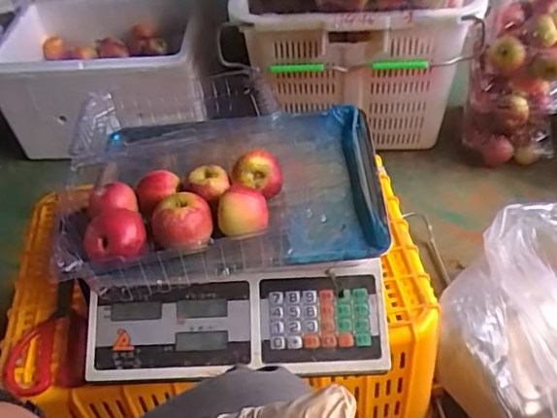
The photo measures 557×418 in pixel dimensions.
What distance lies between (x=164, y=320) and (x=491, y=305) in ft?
1.603

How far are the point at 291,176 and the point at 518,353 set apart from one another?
0.409 m

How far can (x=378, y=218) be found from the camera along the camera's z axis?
0.586 m

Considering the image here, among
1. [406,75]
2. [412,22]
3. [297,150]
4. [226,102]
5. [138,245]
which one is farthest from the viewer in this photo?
[406,75]

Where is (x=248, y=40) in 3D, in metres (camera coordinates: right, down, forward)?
(-0.057, -0.326, 1.058)

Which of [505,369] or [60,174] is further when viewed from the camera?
[60,174]

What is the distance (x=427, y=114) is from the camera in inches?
45.85

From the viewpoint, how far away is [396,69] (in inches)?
41.94

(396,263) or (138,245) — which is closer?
(138,245)

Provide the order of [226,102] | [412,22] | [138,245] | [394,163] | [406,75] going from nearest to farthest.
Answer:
[138,245]
[226,102]
[412,22]
[406,75]
[394,163]

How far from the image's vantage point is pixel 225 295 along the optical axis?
0.595 m

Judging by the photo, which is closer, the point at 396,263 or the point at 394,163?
the point at 396,263

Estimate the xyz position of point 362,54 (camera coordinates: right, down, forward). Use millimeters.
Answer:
(160, -294, 1044)

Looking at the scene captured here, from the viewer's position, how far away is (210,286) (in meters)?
0.594

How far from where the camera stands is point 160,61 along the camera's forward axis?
111.7 cm

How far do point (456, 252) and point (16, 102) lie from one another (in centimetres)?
99.2

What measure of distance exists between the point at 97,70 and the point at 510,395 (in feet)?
3.147

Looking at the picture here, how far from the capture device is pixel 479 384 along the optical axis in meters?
0.747

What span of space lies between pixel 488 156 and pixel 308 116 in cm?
61.8

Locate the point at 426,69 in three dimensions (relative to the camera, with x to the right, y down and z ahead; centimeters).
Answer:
(28.8, -27.1, 106.3)

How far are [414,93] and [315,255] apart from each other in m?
0.664

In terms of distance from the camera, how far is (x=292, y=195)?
638 mm

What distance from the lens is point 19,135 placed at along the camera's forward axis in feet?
4.270
